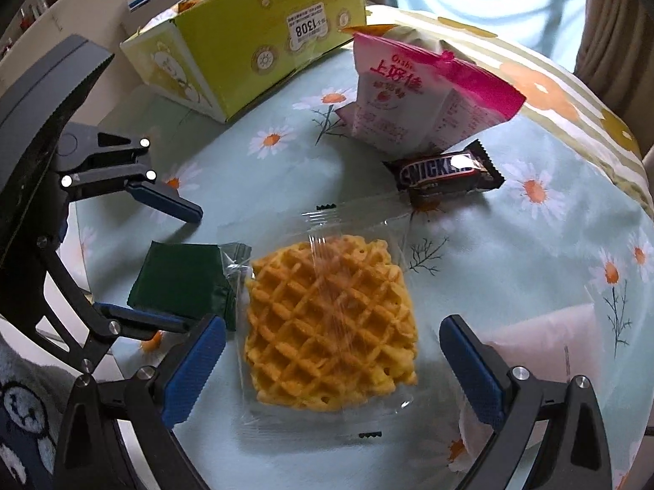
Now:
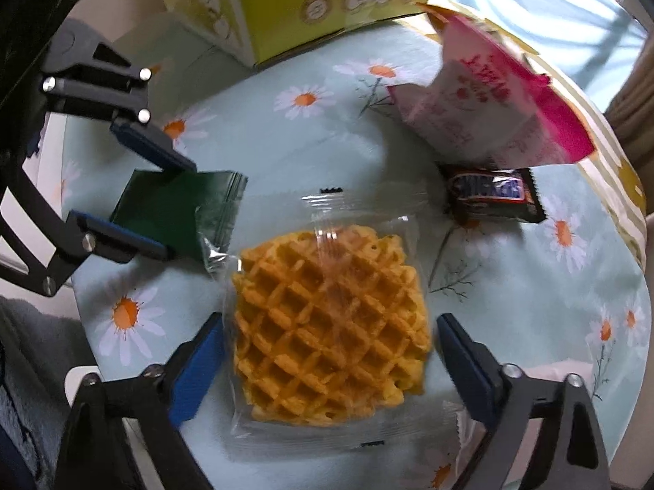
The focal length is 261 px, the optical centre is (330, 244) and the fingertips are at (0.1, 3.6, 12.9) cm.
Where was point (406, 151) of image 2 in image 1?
[360, 160]
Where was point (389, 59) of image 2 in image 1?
[339, 85]
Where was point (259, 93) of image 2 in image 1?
[234, 143]
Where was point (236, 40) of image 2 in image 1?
[206, 102]
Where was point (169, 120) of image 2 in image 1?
[167, 179]
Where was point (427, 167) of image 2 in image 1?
[380, 168]
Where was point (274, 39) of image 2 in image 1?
[236, 95]
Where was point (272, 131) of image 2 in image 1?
[249, 171]
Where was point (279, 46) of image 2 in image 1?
[242, 99]
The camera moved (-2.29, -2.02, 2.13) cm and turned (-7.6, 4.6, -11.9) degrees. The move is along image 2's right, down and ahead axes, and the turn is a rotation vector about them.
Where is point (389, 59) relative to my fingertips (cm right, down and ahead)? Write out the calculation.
In image 1: (339, 85)
Lens distortion: too large to triangulate
Depth ≈ 16.5 cm
Right of the camera ≈ 4.8 cm
Down from the camera ≈ -14.8 cm
From the fingertips = (right, down, depth) − fingertips = (4.8, -14.8, 16.5) − (0.1, 3.6, 12.9) = (4.7, -18.4, 3.6) cm
Would closing now pinch that exact spot? no
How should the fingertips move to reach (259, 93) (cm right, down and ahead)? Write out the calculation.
In image 1: (234, 143)
Lens distortion: significant, but it mostly cancels in the depth
Corrected for the turn = (234, 143) rotated by (7.6, -4.6, 11.9) degrees = (231, 75)
Parallax in x = 231 − 259 = -28 px
Pixels from centre = 231 − 330 = -99 px
Depth = (focal length × move right − pixels from centre × move ahead) / parallax = (261 × (-2.29) − (-99) × 2.13) / (-28) = (-597.69 − (-210.87)) / (-28) = -386.82 / (-28) = 13.8 cm
Right of the camera ≈ -4.4 cm
Down from the camera ≈ -9.4 cm
From the fingertips = (right, down, depth) − fingertips = (-4.4, -9.4, 13.8) − (0.1, 3.6, 12.9) = (-4.5, -13.0, 0.9) cm
Would closing now pinch that exact spot? no
